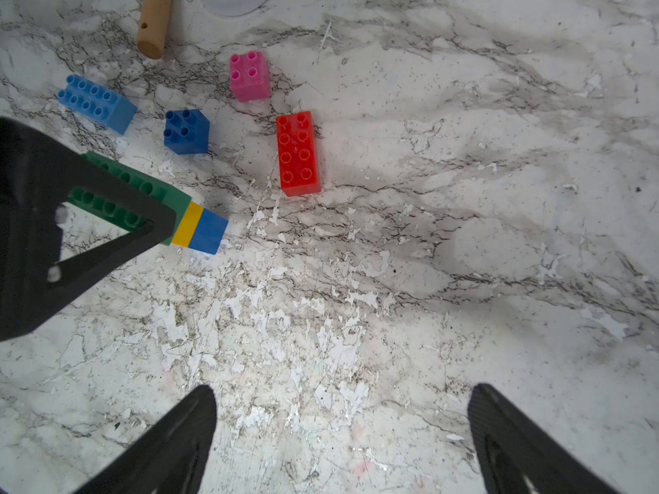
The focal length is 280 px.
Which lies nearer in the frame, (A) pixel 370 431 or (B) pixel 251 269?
(A) pixel 370 431

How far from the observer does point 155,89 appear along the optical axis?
0.29 meters

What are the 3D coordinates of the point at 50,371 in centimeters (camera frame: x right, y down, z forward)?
(-25.6, 10.7, 26.0)

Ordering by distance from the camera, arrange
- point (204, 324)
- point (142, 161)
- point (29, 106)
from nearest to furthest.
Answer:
point (204, 324) → point (142, 161) → point (29, 106)

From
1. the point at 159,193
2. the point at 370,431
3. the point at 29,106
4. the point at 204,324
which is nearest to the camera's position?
the point at 159,193

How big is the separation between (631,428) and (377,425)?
18.0 centimetres

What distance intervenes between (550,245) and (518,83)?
136 mm

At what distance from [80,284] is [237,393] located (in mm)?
152

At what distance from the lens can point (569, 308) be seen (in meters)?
0.21

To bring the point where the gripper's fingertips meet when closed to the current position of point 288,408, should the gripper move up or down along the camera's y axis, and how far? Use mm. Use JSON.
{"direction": "down", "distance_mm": 73}

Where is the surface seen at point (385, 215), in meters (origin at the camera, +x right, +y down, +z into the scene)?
(0.049, -0.026, 0.239)

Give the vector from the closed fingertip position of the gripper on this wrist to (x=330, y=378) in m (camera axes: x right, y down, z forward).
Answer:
(-0.001, 0.050, 0.130)

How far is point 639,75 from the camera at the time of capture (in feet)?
0.75

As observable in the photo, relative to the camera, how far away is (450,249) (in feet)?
0.75

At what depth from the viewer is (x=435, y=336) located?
220 mm

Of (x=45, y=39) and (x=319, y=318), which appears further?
(x=45, y=39)

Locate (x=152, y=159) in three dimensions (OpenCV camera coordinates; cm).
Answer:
(-17.6, -8.1, 27.9)

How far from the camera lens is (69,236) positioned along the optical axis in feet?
0.91

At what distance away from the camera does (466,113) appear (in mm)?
243

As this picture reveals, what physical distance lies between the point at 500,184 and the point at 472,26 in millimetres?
145

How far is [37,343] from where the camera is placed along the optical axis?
266mm

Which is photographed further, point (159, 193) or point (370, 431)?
point (370, 431)

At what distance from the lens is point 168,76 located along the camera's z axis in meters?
0.29

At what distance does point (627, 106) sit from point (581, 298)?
0.16 metres

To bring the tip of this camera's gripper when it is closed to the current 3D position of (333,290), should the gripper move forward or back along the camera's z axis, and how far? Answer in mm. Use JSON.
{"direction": "forward", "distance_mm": 140}

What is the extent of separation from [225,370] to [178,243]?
0.11 metres

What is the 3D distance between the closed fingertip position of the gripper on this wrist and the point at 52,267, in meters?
0.12
